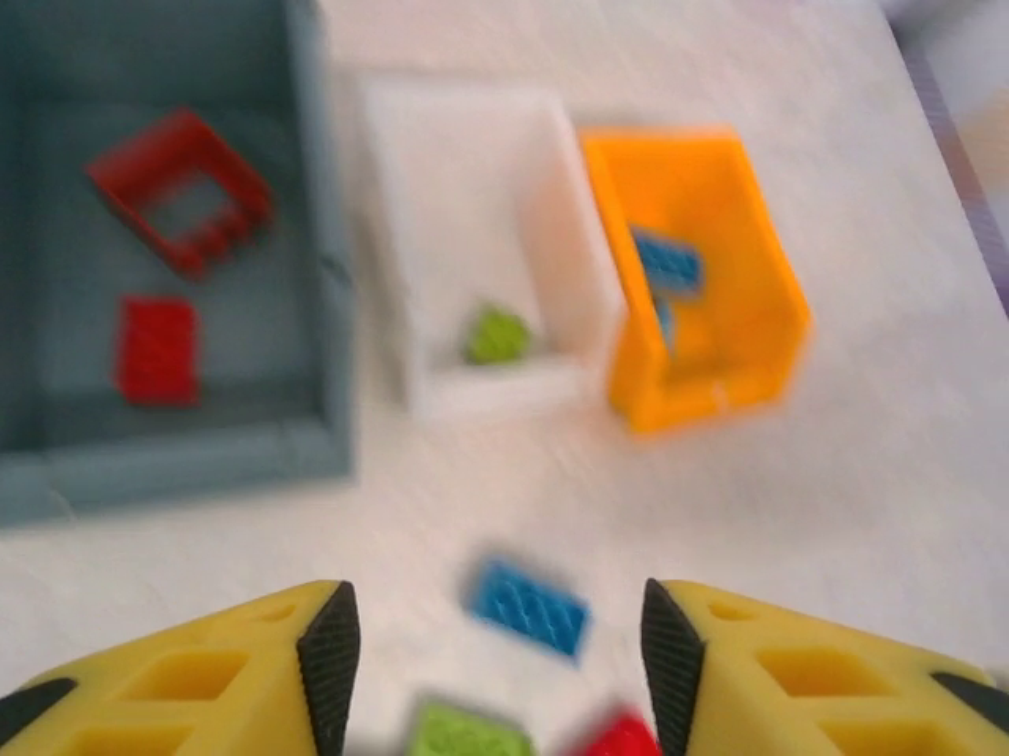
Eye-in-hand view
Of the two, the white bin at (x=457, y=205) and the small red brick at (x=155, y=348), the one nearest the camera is the small red brick.
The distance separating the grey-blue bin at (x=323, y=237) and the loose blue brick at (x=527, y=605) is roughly 22cm.
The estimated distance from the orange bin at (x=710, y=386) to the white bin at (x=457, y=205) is 20cm.
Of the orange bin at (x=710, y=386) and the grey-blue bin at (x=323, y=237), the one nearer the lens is the grey-blue bin.
